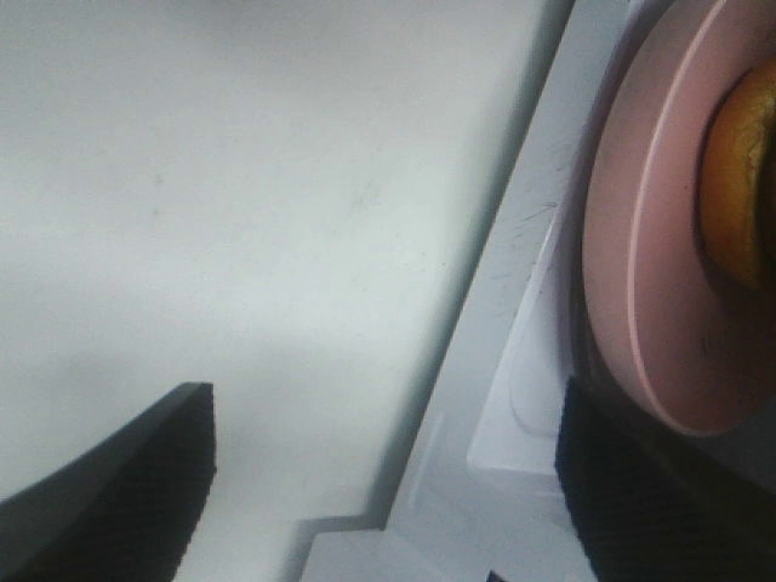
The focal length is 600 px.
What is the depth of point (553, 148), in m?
0.246
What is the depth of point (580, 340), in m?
0.273
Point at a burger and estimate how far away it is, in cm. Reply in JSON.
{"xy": [745, 171], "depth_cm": 26.0}
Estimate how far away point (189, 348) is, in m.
0.207
